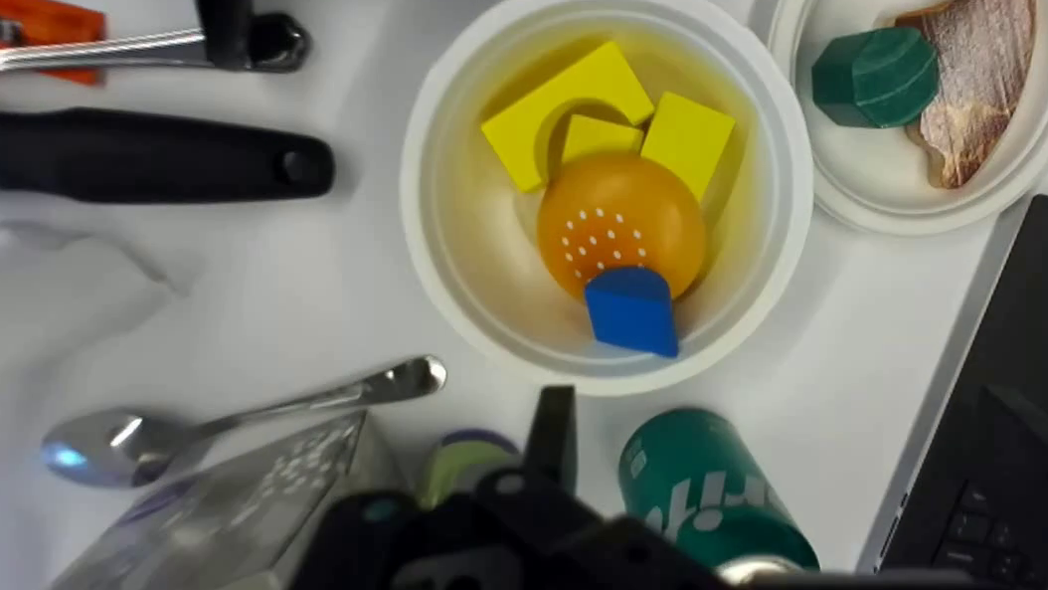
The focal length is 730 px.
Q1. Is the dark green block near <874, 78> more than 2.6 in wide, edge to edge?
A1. no

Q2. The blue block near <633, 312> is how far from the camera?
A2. 28 cm

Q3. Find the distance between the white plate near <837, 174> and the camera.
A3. 34 cm

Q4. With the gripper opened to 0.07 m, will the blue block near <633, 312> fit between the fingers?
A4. yes

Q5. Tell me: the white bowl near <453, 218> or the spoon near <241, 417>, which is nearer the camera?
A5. the white bowl

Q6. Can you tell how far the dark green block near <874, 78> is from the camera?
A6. 29 cm

